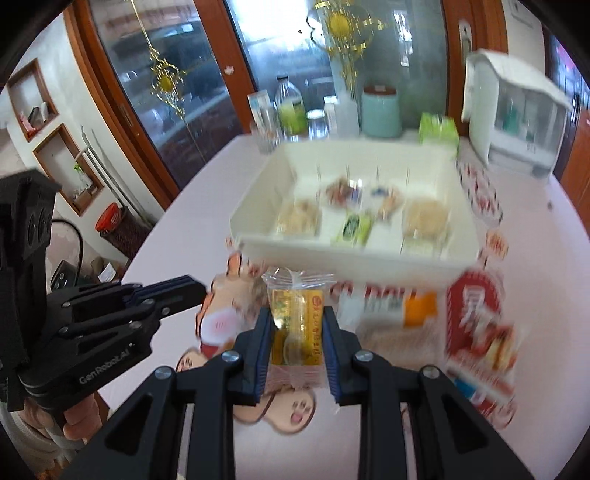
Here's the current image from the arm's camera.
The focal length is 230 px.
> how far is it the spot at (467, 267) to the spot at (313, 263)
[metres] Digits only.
0.182
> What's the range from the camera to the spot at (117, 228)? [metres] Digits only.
1.024
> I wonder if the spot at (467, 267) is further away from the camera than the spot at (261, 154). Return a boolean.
False
